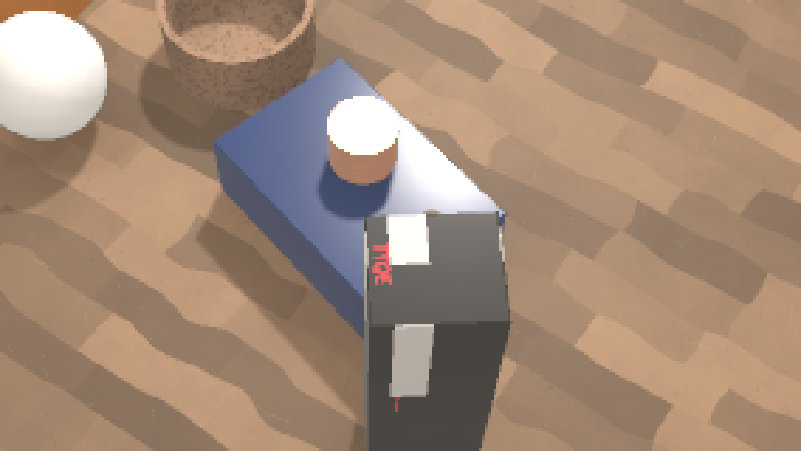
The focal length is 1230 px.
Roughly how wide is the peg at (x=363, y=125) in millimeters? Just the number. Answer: 34
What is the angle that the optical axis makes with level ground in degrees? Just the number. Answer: 59
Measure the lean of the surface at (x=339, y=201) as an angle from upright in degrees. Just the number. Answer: 90
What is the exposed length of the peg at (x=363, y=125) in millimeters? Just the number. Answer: 26
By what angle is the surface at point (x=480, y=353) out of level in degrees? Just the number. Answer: 90
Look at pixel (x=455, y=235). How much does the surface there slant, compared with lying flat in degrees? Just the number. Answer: 0
